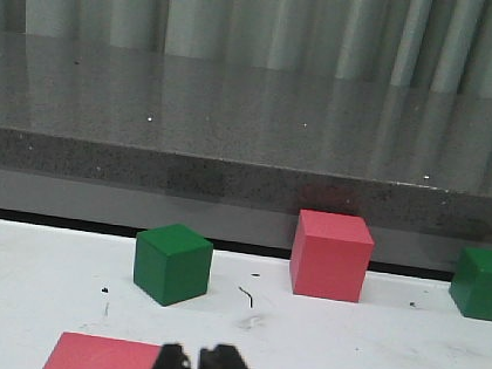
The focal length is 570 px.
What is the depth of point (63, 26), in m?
1.120
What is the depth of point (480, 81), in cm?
111.4
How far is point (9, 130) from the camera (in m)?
0.549
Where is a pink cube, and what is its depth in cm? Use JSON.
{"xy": [333, 246], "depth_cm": 49.4}
